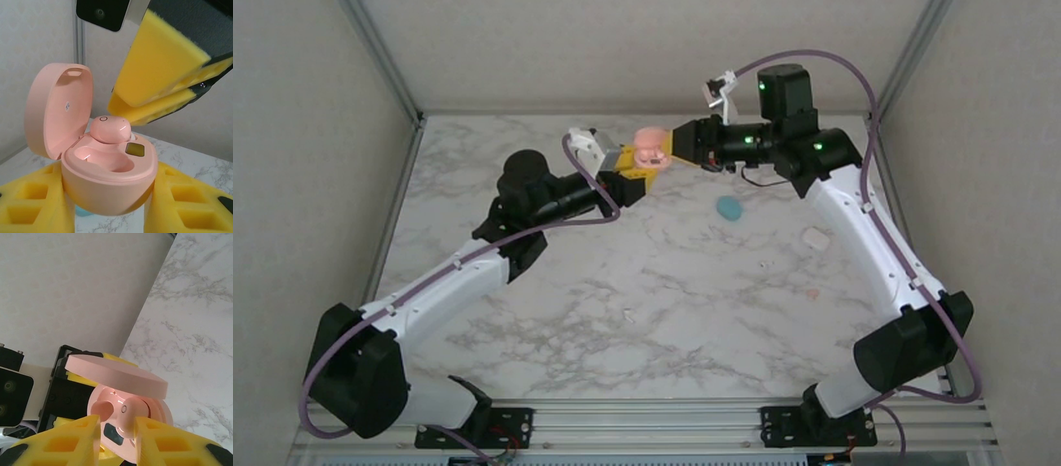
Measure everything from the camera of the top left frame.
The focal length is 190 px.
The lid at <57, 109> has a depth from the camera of 3.5 in.
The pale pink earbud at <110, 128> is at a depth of 3.7 in.
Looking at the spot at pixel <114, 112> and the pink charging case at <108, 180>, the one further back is the spot at pixel <114, 112>.
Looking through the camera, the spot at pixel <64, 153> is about 3.4 in away.
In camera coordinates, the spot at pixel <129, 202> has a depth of 2.9 in.
